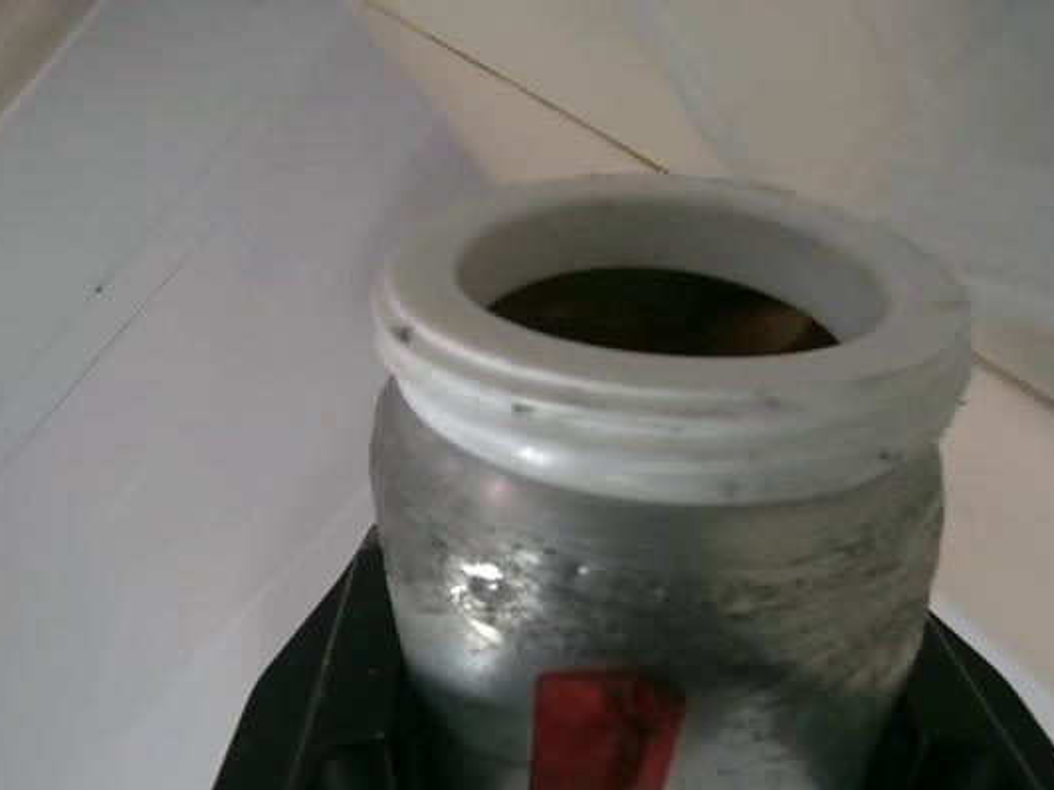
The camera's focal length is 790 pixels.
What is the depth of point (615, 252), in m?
0.065
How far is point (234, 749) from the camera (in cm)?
6.0
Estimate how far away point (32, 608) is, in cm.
82.5
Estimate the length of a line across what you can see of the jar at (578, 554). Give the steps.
Actual span ≈ 4.3 cm
Edge pixels: (383, 554), (938, 554)
Span in pixels = 938 − 383 = 555 px
